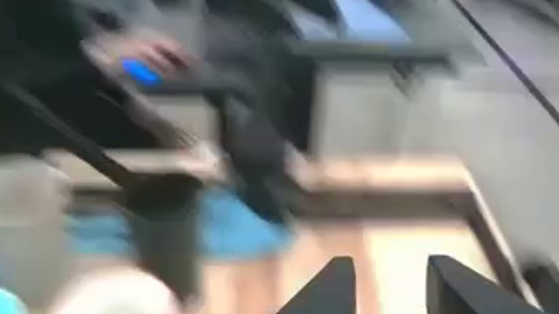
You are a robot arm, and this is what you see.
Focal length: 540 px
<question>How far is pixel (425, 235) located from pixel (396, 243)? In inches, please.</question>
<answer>2.2 in</answer>
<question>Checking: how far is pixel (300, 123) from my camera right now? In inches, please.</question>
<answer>48.2 in</answer>
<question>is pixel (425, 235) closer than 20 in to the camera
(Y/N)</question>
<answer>N</answer>
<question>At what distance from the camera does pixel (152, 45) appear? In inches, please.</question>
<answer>44.6 in</answer>
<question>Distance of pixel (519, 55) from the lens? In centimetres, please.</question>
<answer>389.4 cm</answer>
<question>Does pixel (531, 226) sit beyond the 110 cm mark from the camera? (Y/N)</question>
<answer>Y</answer>
